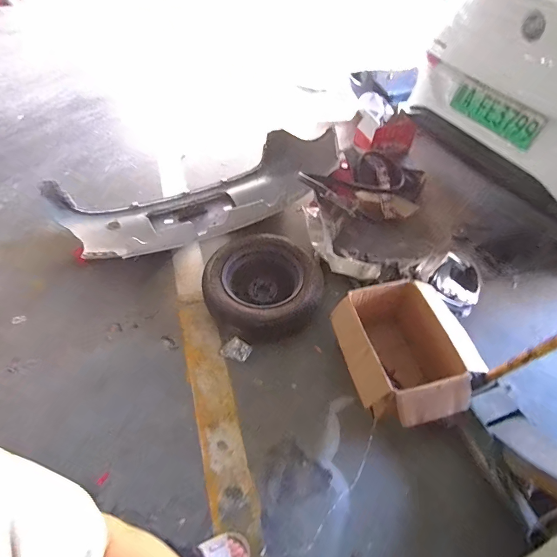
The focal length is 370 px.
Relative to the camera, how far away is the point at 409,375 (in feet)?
4.801

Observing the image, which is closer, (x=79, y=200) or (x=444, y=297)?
(x=444, y=297)

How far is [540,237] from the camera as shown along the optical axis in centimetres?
196.1

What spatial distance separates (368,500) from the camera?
1.183 meters

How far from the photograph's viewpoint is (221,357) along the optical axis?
1.497 metres

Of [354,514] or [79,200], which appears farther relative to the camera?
[79,200]

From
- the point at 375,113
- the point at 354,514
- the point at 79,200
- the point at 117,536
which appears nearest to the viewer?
the point at 117,536

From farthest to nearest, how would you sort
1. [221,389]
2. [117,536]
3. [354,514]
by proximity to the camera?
[221,389]
[354,514]
[117,536]

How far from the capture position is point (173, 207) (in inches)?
80.27

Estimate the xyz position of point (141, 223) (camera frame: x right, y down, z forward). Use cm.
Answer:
(-72.2, -28.9, 195.2)

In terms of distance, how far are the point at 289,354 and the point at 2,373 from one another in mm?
1105

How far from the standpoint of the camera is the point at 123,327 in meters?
1.583

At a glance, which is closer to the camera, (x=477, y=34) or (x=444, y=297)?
(x=444, y=297)

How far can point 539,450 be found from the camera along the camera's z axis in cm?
115.2

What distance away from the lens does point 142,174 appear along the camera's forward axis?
2148mm

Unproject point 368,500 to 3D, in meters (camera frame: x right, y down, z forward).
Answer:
(0.285, 0.705, 1.182)

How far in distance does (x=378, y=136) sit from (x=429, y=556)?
6.944 ft

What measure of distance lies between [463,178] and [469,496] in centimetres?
171.9

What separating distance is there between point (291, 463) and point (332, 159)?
1449 mm

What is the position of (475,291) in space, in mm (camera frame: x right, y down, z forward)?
(850, 55, 1600)

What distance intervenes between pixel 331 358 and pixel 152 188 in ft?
4.674

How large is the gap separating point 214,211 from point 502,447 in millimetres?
1657

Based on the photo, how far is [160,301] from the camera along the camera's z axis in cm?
170.7
